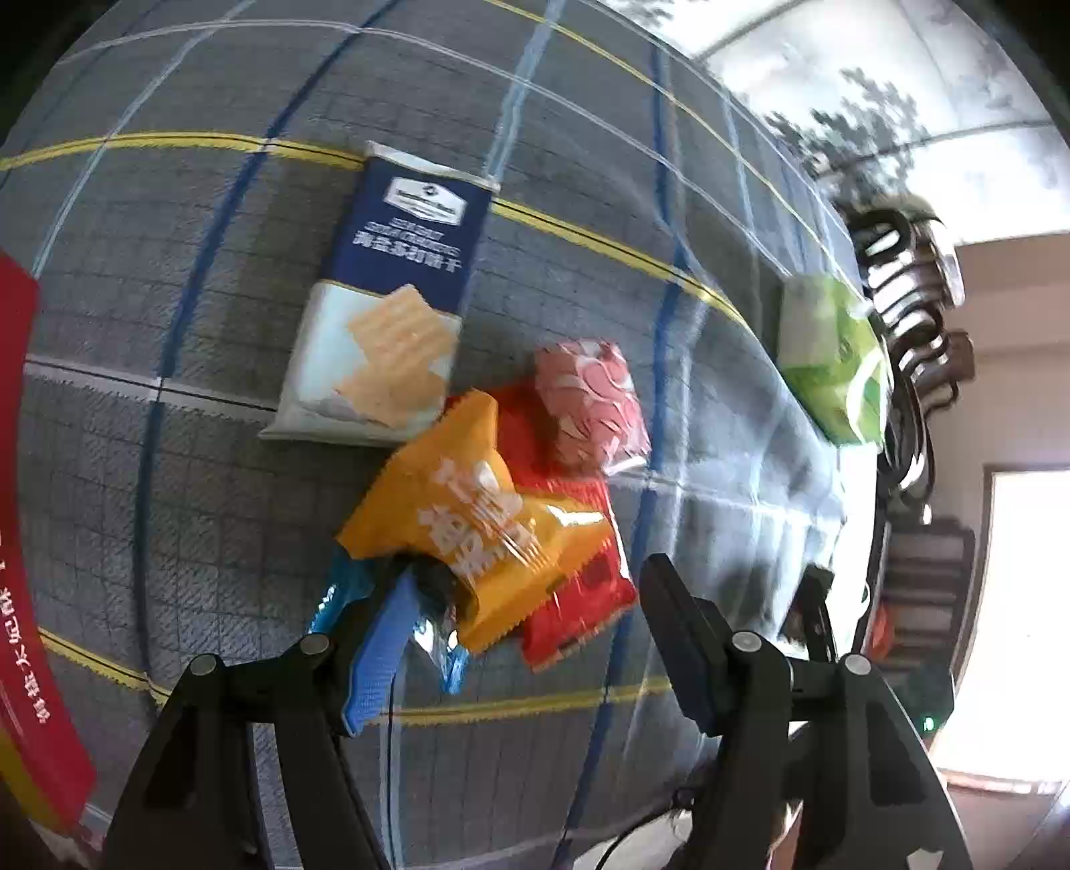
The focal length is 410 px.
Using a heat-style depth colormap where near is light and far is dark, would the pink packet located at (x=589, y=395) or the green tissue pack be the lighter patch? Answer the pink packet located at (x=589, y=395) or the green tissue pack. The pink packet.
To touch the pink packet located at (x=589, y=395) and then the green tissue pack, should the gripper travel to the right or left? Right.
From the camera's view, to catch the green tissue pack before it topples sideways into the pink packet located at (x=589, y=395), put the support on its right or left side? Left.
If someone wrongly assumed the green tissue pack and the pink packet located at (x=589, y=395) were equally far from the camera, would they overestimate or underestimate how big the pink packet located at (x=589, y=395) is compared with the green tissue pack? Overestimate.
